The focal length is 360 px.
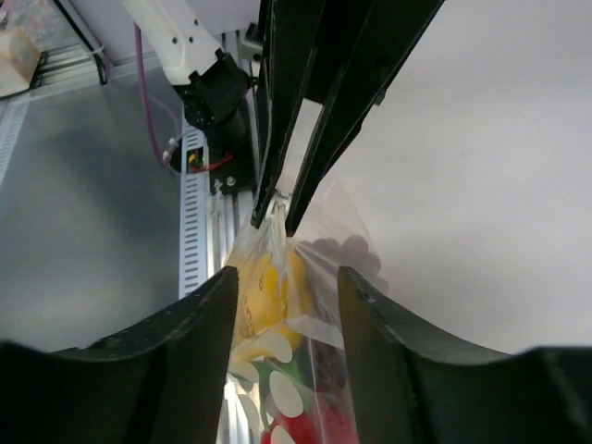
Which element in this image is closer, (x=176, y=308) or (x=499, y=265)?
(x=176, y=308)

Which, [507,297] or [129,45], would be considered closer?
[507,297]

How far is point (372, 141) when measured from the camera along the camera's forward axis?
533mm

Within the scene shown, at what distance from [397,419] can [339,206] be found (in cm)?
42.6

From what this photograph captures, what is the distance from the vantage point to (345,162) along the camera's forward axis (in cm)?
52.5

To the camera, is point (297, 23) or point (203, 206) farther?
point (203, 206)

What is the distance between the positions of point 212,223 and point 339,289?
396 millimetres

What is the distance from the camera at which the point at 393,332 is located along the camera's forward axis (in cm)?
8.3

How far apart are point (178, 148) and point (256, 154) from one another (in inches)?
5.75

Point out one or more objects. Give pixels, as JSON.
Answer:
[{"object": "bag", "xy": [296, 305]}]

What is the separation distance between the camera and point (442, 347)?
0.237 ft

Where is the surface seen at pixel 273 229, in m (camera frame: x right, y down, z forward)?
(-0.010, 0.002, 0.162)

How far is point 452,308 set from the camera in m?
0.400

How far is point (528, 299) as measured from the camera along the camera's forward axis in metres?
0.389

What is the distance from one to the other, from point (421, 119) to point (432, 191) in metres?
0.129

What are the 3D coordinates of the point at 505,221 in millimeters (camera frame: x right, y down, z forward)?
(254, -4, 437)

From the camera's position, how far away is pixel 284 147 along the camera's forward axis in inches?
5.84

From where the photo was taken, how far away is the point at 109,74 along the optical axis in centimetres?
74.1
